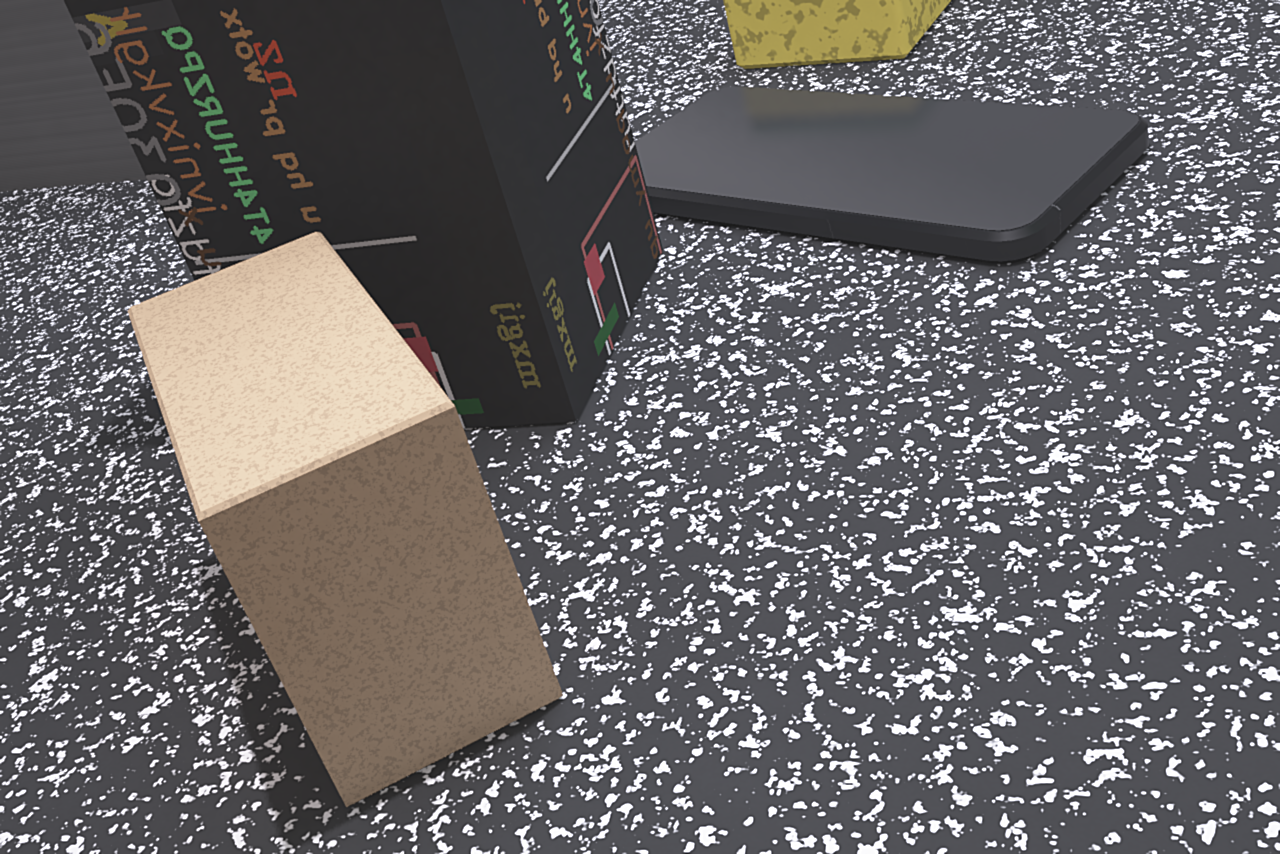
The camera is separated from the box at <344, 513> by 201 millimetres.
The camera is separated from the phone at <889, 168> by 353 millimetres.
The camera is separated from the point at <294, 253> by 263 millimetres.
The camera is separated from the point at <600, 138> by 326 millimetres.
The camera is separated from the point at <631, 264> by 341 millimetres.
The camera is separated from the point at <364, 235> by 289 millimetres.
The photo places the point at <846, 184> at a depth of 352 millimetres.
